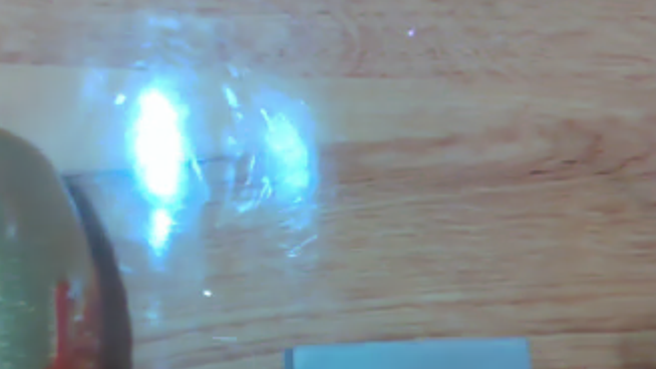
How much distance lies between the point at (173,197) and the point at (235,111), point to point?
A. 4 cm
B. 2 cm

A.

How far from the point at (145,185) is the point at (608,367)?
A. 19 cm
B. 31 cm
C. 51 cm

A.

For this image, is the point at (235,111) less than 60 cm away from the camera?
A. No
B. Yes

B.

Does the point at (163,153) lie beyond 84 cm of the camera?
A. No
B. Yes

A.

